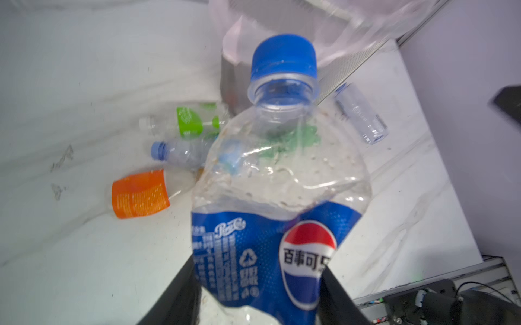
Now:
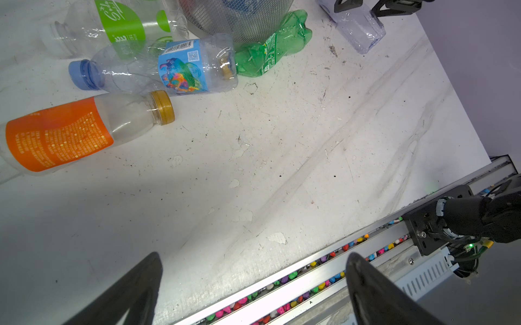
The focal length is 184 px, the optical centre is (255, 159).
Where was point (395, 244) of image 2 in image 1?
[372, 323]
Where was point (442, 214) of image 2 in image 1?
[420, 305]
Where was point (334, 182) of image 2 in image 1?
hidden
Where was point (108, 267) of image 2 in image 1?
[145, 292]
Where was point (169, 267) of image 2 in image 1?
hidden
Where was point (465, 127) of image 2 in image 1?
[458, 223]
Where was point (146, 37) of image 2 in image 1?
[202, 131]
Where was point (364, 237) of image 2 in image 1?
hidden
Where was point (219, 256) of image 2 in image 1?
hidden
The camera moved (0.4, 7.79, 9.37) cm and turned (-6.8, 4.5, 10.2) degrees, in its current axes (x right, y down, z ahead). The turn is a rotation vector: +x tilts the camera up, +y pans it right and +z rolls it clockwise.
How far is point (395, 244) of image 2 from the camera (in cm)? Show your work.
Same point in image 1: (372, 323)
Lens distortion: small, but non-square pixels can throw off triangulation
Estimated depth ~ 32.6 cm
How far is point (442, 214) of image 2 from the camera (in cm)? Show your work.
Same point in image 1: (420, 305)
Lens distortion: small, but non-square pixels can throw off triangulation
Estimated depth ~ 33.9 cm
